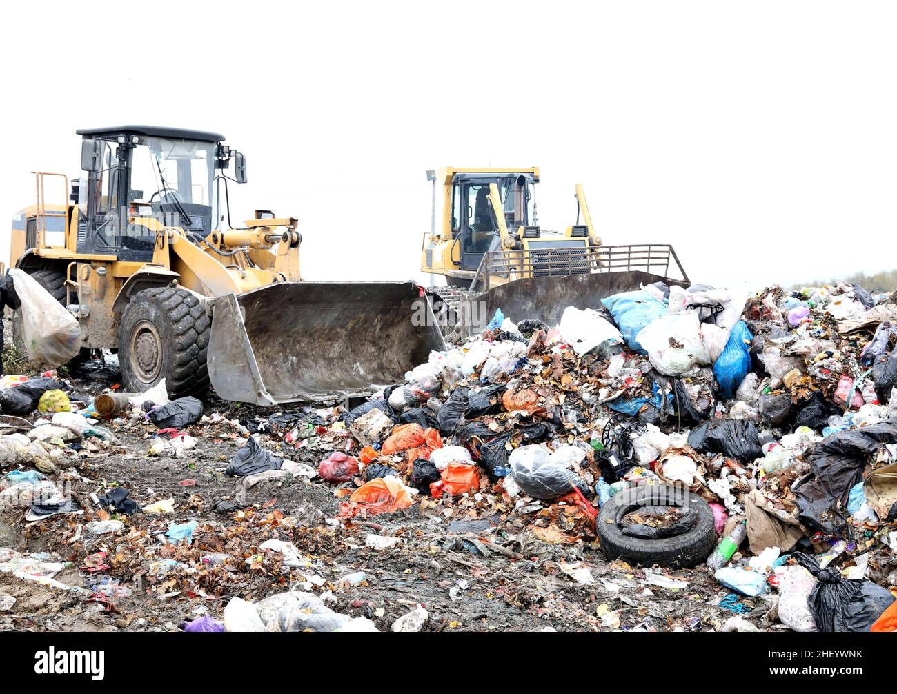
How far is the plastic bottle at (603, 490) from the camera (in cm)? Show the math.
Edge pixels: (600, 476), (601, 506)
Real size ≈ 19.4 cm
Apparent size = √((601 − 600)² + (506 − 476)²) = 30 px
Focal length ≈ 850 px
Distance from the camera = focal length × real size ÷ apparent size = 850 × 19.4 ÷ 30 = 549.7 cm
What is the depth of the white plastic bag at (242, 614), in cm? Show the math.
Edge pixels: (223, 624), (265, 624)
Real size ≈ 17.0 cm
Apparent size = 265 − 223 = 42 px
Distance from the camera = focal length × real size ÷ apparent size = 850 × 17.0 ÷ 42 = 344.0 cm
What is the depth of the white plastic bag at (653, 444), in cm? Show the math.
Edge pixels: (664, 433), (638, 462)
Real size ≈ 26.7 cm
Apparent size = √((664 − 638)² + (462 − 433)²) = 39 px
Distance from the camera = focal length × real size ÷ apparent size = 850 × 26.7 ÷ 39 = 581.9 cm
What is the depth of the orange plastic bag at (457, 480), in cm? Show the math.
Edge pixels: (430, 486), (479, 479)
Real size ≈ 34.6 cm
Apparent size = √((479 − 430)² + (486 − 479)²) = 49 px
Distance from the camera = focal length × real size ÷ apparent size = 850 × 34.6 ÷ 49 = 600.2 cm
